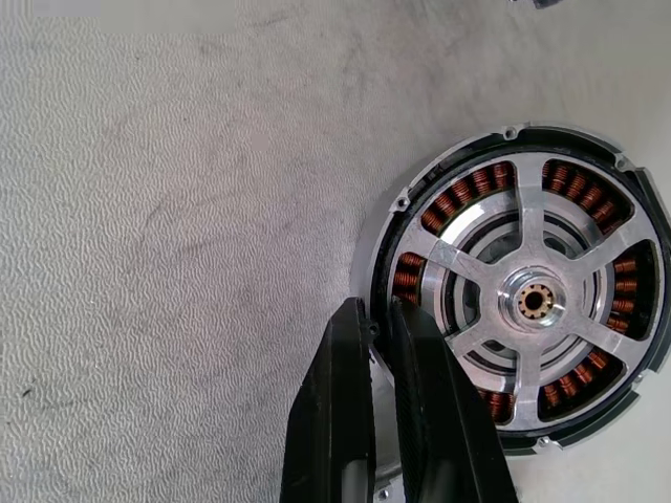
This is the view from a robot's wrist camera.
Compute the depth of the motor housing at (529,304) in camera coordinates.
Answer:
10.2 centimetres.
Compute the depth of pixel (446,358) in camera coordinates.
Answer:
7.6 centimetres.
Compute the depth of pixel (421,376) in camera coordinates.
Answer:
7.2 centimetres.
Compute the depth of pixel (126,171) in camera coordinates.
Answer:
10.2 centimetres.
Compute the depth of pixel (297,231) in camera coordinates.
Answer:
11.8 centimetres.
